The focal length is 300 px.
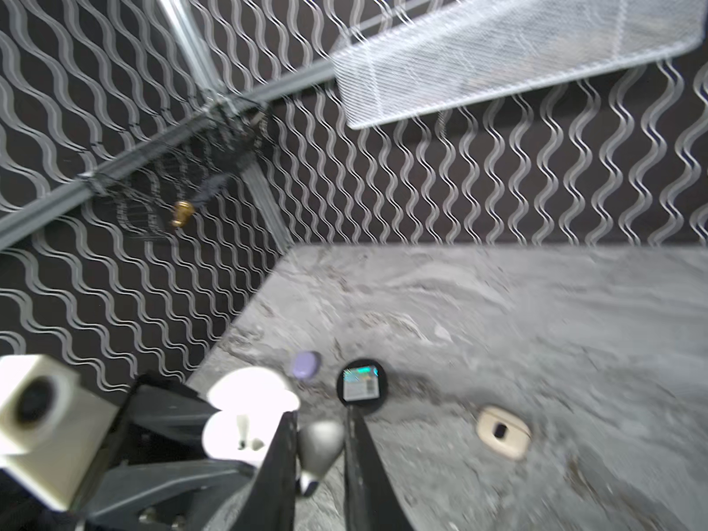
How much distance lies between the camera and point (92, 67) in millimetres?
470

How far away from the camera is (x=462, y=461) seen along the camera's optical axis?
38.9cm

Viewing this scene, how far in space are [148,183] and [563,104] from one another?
0.77 metres

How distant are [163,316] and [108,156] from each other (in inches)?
12.23

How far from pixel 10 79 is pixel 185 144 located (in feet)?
0.92

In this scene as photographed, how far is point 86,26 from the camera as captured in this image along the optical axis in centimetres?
46.1

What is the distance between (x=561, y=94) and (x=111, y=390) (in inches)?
36.39

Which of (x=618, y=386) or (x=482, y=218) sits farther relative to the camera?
(x=482, y=218)

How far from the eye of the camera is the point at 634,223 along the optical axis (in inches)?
23.14

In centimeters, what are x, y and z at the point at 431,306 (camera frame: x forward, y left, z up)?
(58.5, -14.3, -7.2)

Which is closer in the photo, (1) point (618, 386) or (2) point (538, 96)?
(1) point (618, 386)

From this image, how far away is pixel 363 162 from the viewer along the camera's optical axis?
69.5cm

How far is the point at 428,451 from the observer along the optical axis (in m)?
0.41

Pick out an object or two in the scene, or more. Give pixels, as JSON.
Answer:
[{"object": "open white case", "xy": [249, 413]}]

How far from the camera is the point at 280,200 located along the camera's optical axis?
33.84 inches

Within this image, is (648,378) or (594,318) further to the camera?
(594,318)

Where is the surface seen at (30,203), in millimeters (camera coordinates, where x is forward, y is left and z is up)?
(400, 496, 88)

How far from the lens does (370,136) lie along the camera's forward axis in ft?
2.15
